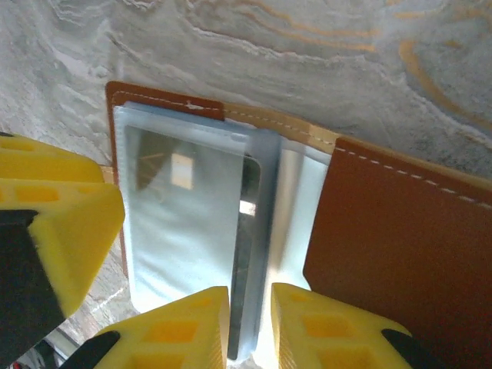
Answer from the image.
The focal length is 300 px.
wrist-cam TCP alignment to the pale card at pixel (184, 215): left by 22 millimetres, up by 18 millimetres
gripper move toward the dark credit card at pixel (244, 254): left by 2 millimetres, up by 11 millimetres, forward by 9 millimetres
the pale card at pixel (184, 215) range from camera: 104 millimetres
